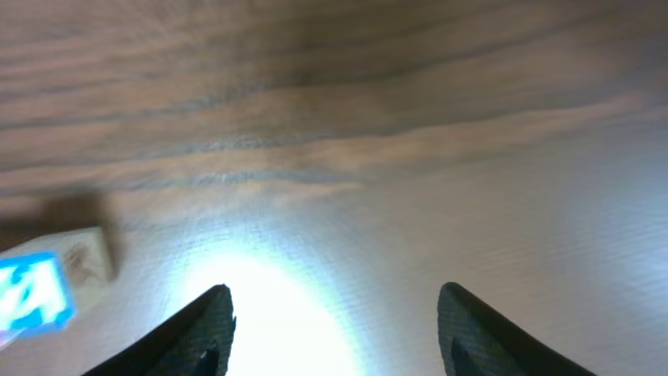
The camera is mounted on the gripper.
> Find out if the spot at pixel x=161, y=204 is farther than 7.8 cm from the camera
Yep
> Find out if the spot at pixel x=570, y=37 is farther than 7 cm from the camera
Yep
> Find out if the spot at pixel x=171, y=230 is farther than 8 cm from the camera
Yep
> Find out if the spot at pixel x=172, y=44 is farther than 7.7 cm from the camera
Yep
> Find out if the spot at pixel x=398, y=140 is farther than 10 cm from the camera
Yep
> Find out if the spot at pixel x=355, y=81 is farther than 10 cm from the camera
Yep
